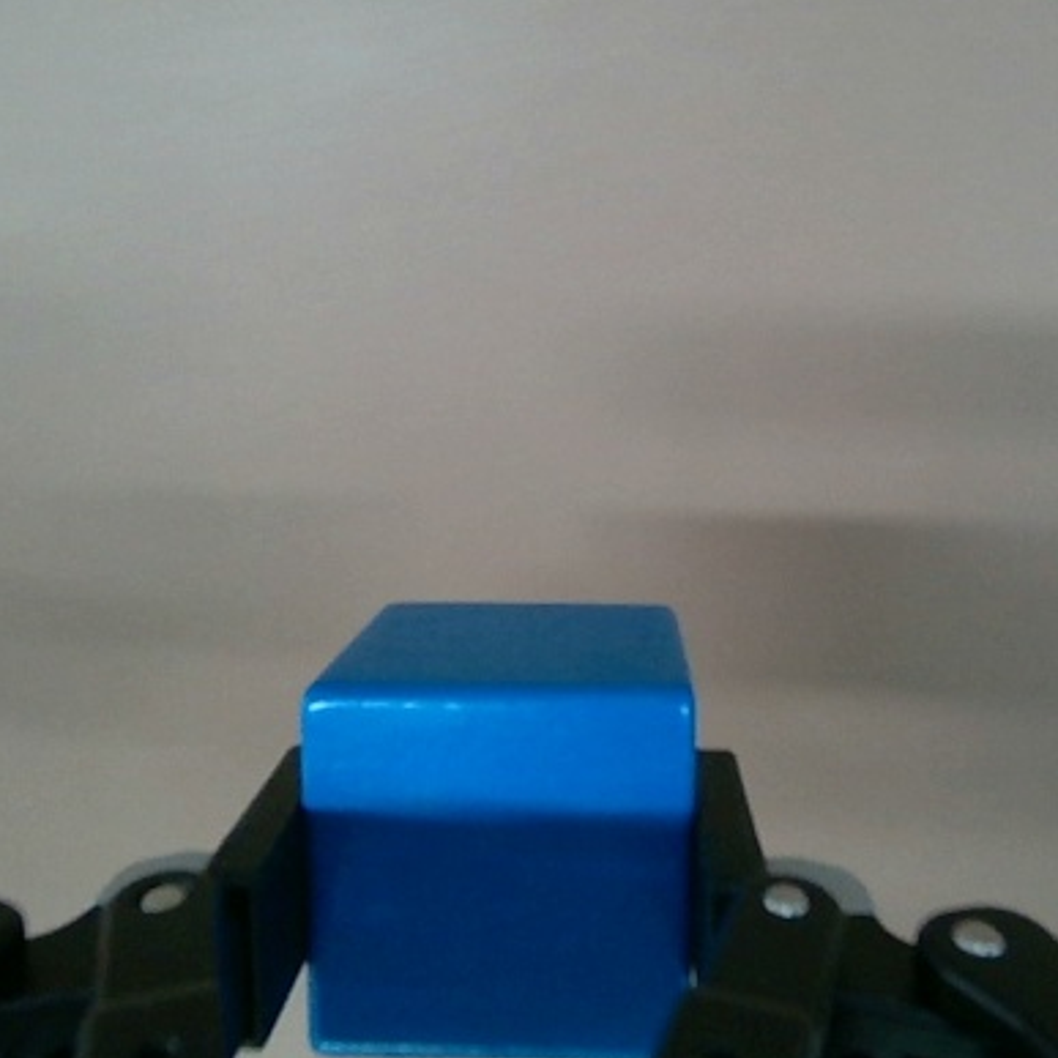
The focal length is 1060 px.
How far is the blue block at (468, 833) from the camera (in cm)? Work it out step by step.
Physical span ≈ 4.9 cm
Endpoints: (310, 833), (690, 833)
Span in pixels = 690 - 310 = 380 px
Distance from the camera = focal length * physical span / span in pixels = 1060 * 4.9 / 380 = 13.7 cm
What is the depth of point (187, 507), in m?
0.34
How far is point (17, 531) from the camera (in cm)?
34.5
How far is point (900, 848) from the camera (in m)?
0.34
